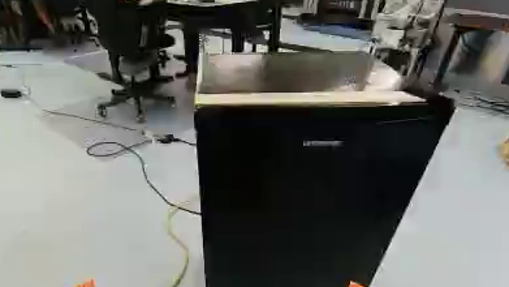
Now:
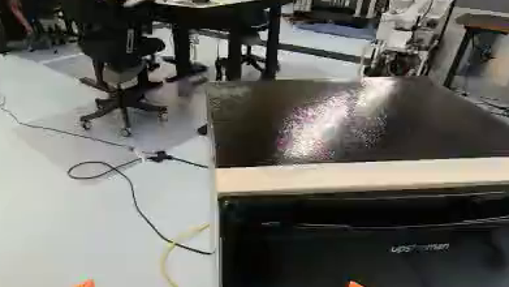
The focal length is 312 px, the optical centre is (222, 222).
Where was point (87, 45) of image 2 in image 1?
[104, 40]
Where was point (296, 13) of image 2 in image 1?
[303, 15]
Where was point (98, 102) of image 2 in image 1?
[113, 92]
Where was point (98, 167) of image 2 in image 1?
[113, 147]
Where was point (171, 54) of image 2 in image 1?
[181, 51]
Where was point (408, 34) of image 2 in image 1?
[400, 33]
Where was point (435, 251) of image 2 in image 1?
[333, 149]
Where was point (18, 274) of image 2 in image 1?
[46, 227]
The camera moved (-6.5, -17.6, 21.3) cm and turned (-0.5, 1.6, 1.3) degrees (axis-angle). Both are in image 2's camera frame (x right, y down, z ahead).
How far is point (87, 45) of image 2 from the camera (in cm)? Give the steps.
Same point in image 1: (104, 40)
Lens distortion: small
Without the rotation = (104, 40) rotated by (0.5, -1.6, -1.3) degrees = (89, 37)
Disparity in y = 37 - 45 = -8 px, too small to triangulate
Estimated depth: about 182.3 cm
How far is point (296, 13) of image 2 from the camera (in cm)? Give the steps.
Same point in image 1: (303, 15)
Lens distortion: small
Without the rotation = (303, 15) rotated by (0.5, -1.6, -1.3) degrees = (289, 11)
Disparity in x = 289 - 296 = -7 px, too small to triangulate
Estimated depth: about 538.8 cm
